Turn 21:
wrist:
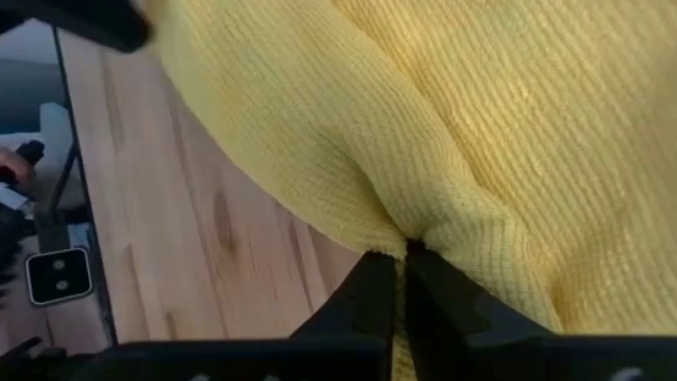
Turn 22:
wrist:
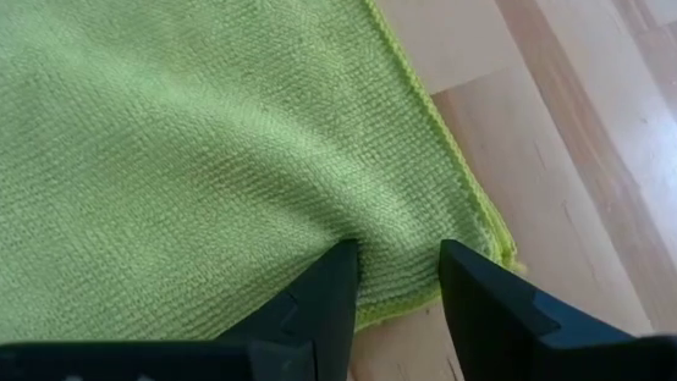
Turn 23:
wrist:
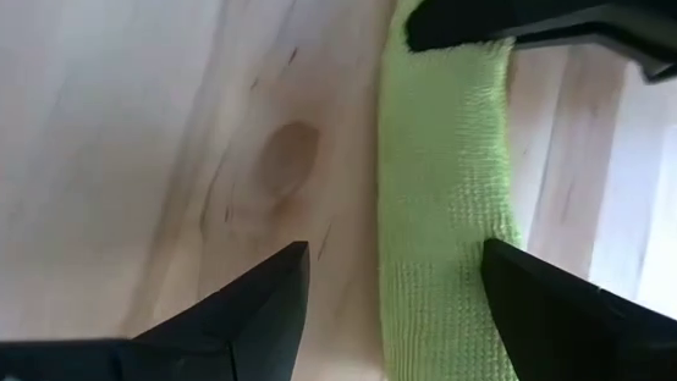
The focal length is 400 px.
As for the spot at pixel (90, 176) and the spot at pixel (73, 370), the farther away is the spot at pixel (90, 176).
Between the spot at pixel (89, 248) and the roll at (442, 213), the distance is 9.5 cm.
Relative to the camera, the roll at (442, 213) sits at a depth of 11.5 cm.
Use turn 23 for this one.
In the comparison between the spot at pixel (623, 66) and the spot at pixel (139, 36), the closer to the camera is the spot at pixel (139, 36).
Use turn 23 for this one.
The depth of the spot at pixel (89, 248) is 10.6 cm.
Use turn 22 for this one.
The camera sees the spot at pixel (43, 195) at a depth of 11.0 cm.
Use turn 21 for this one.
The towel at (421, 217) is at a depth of 9.7 cm.
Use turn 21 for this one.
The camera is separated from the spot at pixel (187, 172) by 21.2 cm.
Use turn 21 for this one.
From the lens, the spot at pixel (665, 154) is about 7.4 cm away.
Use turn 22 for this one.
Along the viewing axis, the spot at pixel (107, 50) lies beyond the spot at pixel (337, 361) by 4.1 cm.
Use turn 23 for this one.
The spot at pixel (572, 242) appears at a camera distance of 17.7 cm.
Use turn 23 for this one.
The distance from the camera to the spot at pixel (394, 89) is 13.0 cm.
